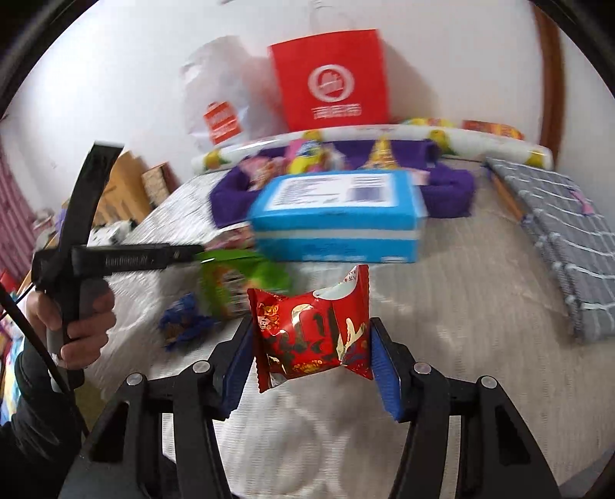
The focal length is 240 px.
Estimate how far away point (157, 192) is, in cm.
78.8
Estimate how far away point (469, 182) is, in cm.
22.4
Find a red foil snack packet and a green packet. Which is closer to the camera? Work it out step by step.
Red foil snack packet: pixel (314, 331), depth ≈ 9.8 cm
Green packet: pixel (227, 271), depth ≈ 17.5 cm
Compare the depths: 9.8 < 17.5
Answer: red foil snack packet
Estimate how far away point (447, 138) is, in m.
0.350
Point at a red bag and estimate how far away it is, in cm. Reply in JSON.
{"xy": [331, 80], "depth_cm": 37.3}
